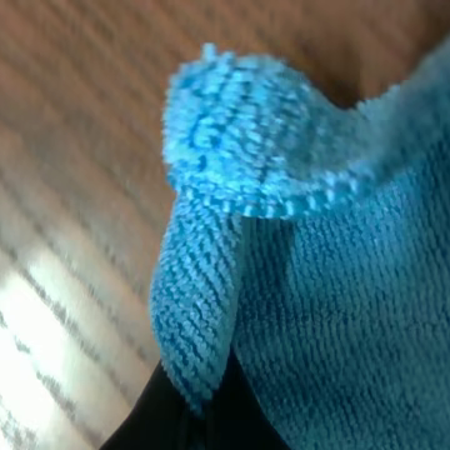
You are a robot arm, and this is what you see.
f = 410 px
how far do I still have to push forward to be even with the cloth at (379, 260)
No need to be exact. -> Approximately 1 cm
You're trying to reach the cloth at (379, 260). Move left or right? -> Right
